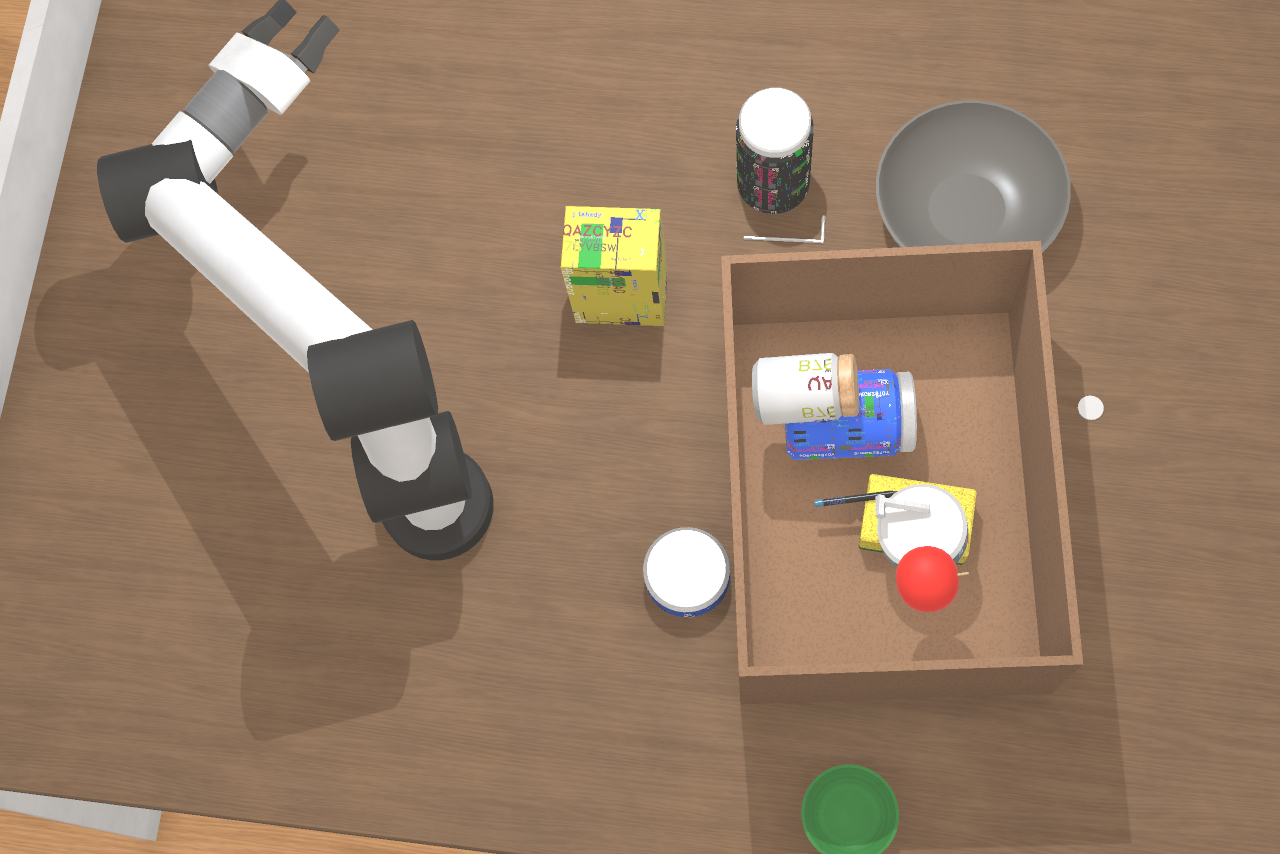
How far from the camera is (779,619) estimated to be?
1.733 meters

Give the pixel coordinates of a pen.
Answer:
(852, 498)

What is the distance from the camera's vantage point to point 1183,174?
1849 millimetres

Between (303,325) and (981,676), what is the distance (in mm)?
680

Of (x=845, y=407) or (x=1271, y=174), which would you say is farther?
(x=1271, y=174)

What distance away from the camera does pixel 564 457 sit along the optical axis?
179.9 centimetres

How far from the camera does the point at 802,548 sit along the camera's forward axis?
1.753 m

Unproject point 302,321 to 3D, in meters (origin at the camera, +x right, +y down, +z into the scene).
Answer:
(-0.295, -0.092, 1.543)

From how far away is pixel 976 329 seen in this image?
71.23 inches

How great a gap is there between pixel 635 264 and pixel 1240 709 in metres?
0.718

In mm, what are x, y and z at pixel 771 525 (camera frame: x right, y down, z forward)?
(131, 98, 1762)

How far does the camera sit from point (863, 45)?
1.916m

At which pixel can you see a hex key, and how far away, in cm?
(897,505), 166.3 cm

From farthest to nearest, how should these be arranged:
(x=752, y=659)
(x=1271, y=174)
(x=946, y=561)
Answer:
(x=1271, y=174), (x=752, y=659), (x=946, y=561)

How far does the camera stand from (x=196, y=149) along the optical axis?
1.694m

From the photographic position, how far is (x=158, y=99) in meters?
1.950

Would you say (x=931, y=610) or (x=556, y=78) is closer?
(x=931, y=610)

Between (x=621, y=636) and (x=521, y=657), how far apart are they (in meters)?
0.101

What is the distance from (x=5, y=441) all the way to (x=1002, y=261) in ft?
3.399
